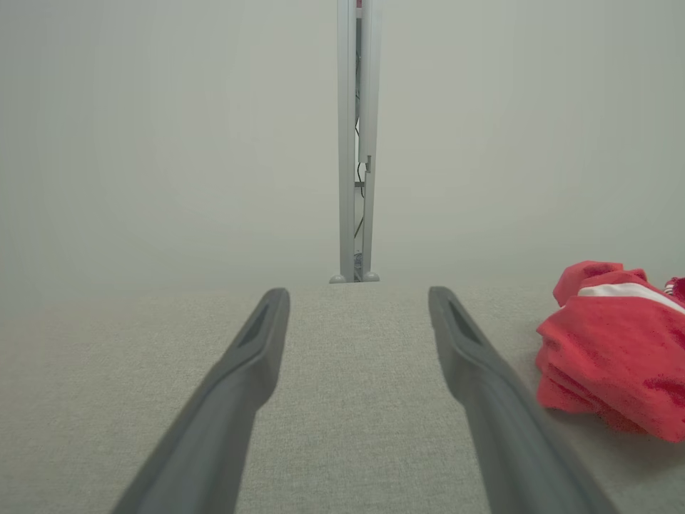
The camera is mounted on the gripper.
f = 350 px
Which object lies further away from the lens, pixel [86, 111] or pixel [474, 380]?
That's pixel [86, 111].

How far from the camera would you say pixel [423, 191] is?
0.747m from the camera.

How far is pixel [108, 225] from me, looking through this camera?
Around 0.724m.

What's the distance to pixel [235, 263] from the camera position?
The camera is 0.770m from pixel [235, 263].

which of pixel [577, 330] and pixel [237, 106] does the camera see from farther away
The farther one is pixel [237, 106].

